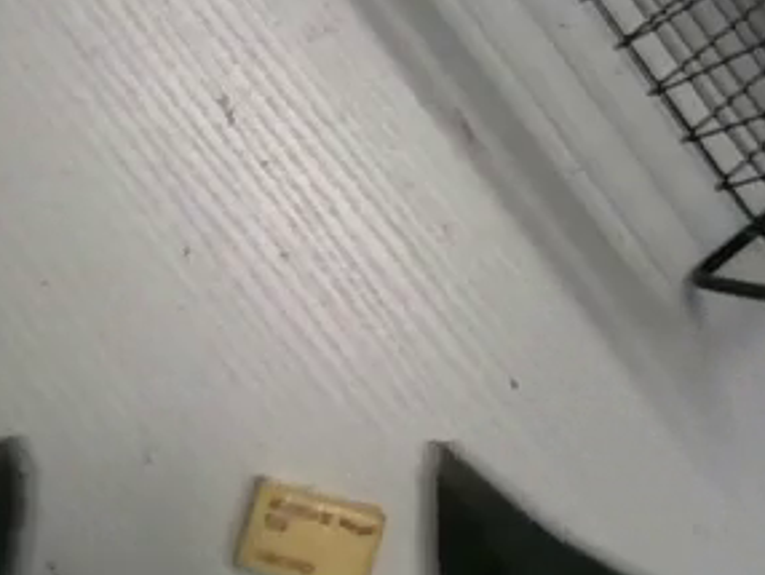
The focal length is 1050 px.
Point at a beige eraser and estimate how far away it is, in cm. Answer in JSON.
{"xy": [308, 538], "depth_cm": 25.2}
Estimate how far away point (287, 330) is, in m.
0.264
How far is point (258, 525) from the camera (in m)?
0.251
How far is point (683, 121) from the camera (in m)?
0.274
